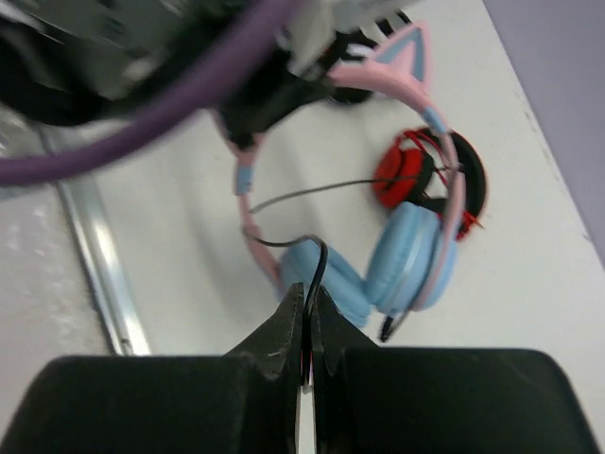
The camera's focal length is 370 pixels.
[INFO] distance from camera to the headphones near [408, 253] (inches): 11.4
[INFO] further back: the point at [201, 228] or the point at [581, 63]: point at [581, 63]
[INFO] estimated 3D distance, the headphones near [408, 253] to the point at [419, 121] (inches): 14.0
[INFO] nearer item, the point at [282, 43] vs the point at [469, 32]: point at [282, 43]
